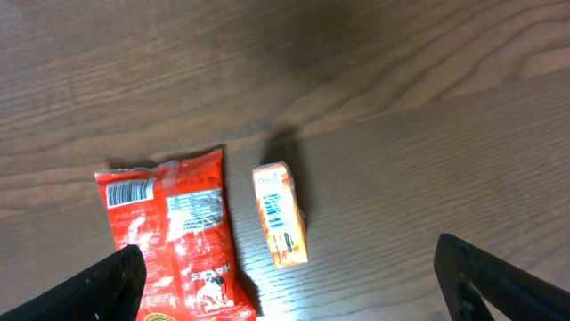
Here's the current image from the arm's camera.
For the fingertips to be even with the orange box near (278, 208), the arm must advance 103 millimetres.
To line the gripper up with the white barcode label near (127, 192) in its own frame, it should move 127 millimetres left and 51 millimetres down.
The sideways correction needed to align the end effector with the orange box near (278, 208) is 4 millimetres left.
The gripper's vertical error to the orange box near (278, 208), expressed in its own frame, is 47 millimetres down.
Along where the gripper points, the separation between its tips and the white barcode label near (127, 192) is 130 millimetres.
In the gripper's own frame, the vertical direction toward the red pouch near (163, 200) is down.
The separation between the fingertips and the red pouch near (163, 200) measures 167 millimetres.
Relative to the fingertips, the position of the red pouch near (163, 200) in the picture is higher.
